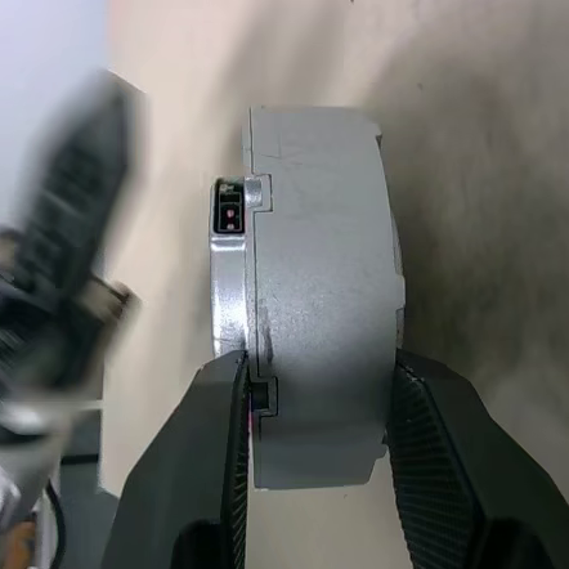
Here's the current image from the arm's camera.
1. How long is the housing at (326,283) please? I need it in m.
approximately 0.081 m
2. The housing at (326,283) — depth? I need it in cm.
approximately 8.8 cm
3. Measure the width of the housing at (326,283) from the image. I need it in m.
approximately 0.036 m
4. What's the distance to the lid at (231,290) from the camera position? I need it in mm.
approximately 97 mm
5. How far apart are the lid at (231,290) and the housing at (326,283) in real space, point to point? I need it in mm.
approximately 19 mm
